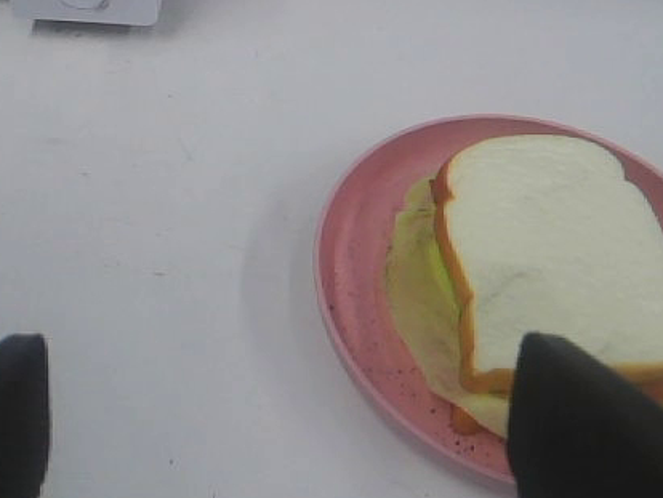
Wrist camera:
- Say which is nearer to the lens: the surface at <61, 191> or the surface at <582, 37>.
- The surface at <61, 191>
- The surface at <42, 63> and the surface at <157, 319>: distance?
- 20.8 cm
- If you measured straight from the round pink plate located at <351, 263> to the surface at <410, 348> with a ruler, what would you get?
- 5.8 cm
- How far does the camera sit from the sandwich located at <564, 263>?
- 37.0 cm
